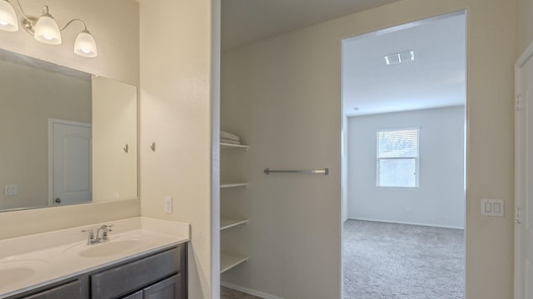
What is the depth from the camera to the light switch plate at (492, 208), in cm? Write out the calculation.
Opposite edges: (480, 207), (504, 207)
Actual size across the view ≈ 16.0 cm
Apparent size = 504 - 480 = 24 px
Focal length ≈ 280 px
Distance = focal length · actual size / apparent size = 280 · 16.0 / 24 = 186.7 cm
